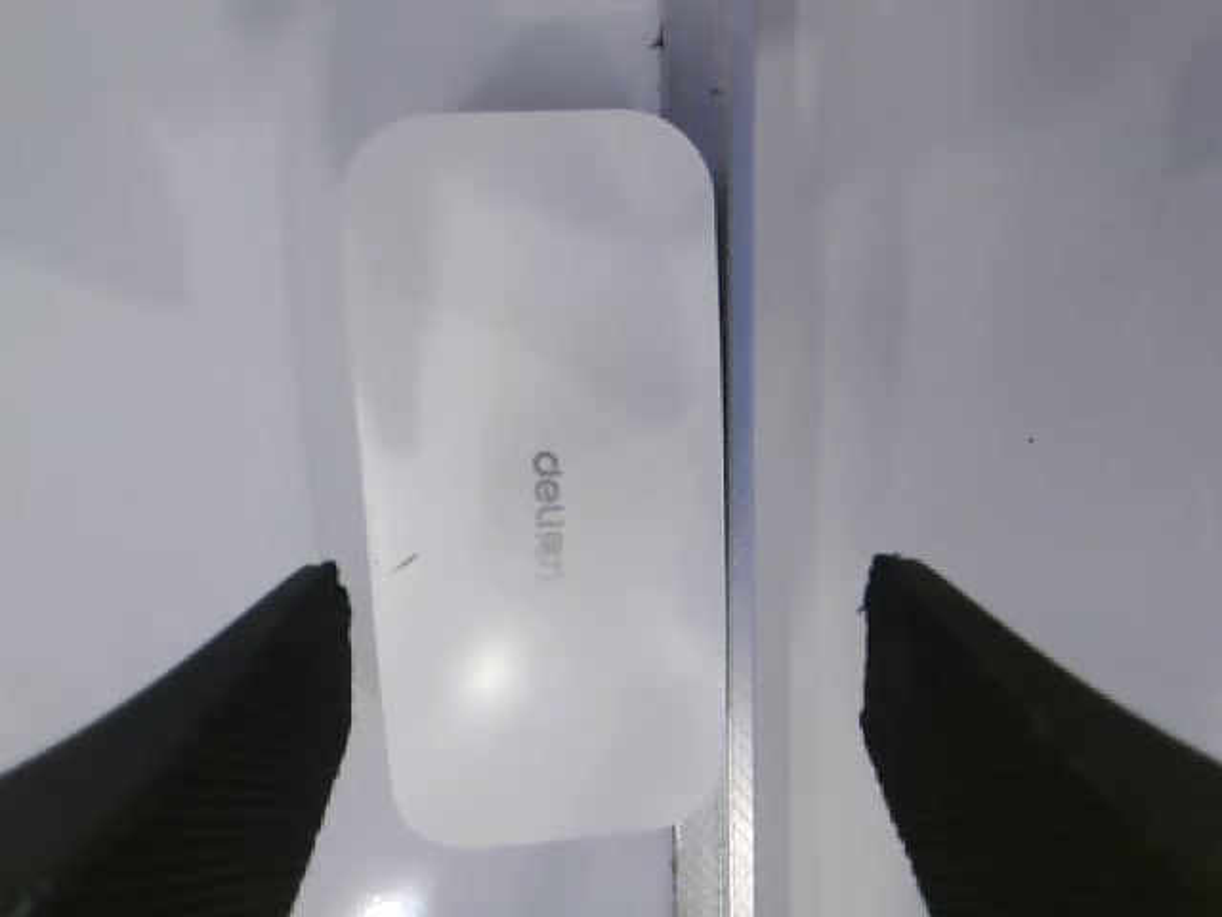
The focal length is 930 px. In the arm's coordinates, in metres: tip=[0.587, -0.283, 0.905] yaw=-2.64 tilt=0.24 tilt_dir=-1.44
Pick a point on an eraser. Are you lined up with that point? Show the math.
Eraser: at (535, 478)
Spot straight below the gripper: (582, 530)
Offset right in the picture ~ -0.007 m
Offset up in the picture ~ 0.010 m
Picture right, in the arm's axes = (cos(yaw), sin(yaw)) = (cos(-2.64), sin(-2.64)) = (-0.877, -0.481)
Picture up, in the arm's axes = (-sin(yaw), cos(yaw)) = (0.481, -0.877)
Move = offset right * picture right + offset up * picture up = -0.007 * (-0.877, -0.481) + 0.010 * (0.481, -0.877) = (0.011, -0.005) m
New position = tip + move = (0.587, -0.283) + (0.011, -0.005) = (0.598, -0.288) m
Length of the move = sqrt(0.011**2 + (-0.005)**2) = 0.012 m
Lined up (within 0.02 m)? 0.012 < 0.02, so yes
